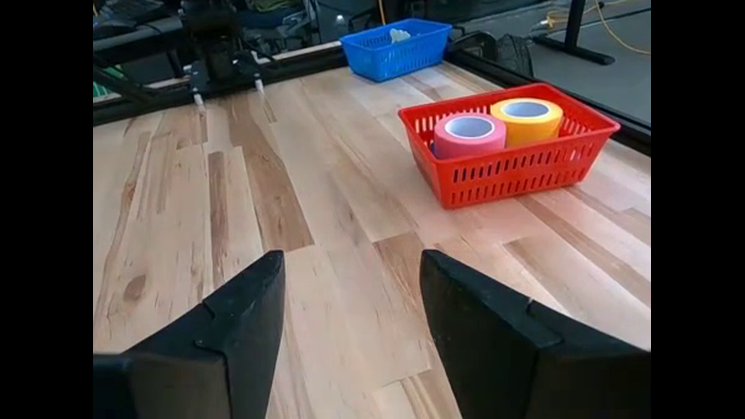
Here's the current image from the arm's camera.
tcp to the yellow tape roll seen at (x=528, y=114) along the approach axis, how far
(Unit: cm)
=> Roughly 27.3 cm.
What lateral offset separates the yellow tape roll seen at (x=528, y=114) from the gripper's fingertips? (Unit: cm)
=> 18.1 cm to the right.
